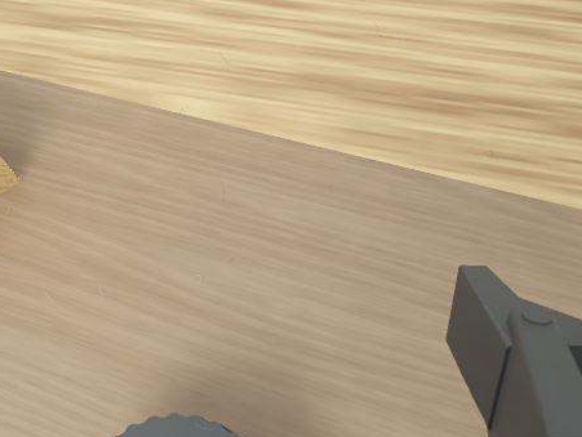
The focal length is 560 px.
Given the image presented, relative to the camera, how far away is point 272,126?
23.1 centimetres

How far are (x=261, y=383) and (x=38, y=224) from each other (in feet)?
0.35

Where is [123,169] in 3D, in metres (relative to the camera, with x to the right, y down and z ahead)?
(-0.067, -0.020, 0.224)

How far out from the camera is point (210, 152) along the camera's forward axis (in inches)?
8.85

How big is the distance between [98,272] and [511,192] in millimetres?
155

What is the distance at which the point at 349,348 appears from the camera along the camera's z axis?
186 mm

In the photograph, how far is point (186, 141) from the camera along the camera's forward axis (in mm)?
228

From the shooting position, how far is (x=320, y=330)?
0.622 ft

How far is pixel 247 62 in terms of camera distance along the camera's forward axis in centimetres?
24.8

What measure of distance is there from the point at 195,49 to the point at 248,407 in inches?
6.22

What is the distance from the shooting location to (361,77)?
0.786ft

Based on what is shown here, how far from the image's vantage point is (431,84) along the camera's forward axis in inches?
9.28

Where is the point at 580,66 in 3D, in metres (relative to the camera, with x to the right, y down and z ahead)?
(0.115, -0.061, 0.235)

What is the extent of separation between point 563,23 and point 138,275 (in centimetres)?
20.2

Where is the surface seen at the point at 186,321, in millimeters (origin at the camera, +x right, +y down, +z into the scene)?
(-37, 36, 194)

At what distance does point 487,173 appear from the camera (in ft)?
0.71

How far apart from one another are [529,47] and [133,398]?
0.681 ft
